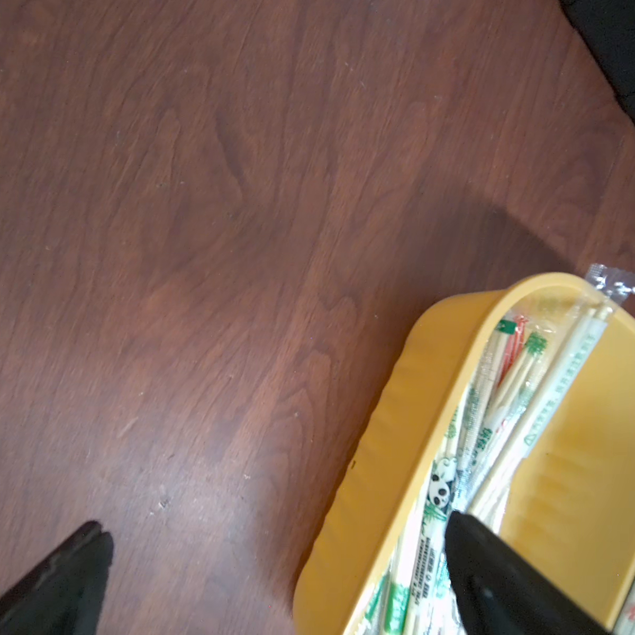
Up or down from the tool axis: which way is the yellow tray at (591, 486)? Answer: You'd move down.
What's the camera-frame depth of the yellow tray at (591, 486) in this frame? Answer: I'd say 219 mm.
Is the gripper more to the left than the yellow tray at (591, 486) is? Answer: yes
